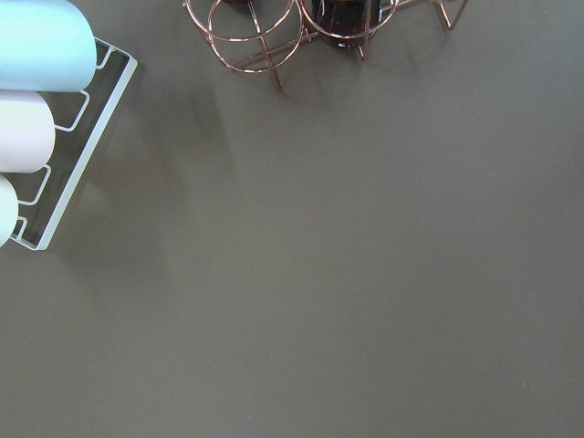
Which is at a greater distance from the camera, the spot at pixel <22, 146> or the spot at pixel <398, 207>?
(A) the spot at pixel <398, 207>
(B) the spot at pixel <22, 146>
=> A
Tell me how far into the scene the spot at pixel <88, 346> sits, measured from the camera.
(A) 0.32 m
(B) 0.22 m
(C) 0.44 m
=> C
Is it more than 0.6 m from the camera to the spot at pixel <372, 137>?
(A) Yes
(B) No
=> B
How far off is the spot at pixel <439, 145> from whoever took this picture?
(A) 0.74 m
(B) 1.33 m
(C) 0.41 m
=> C
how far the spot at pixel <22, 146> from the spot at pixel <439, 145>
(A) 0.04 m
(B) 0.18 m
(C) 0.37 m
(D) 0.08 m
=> C
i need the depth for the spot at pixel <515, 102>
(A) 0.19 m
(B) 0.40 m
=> B
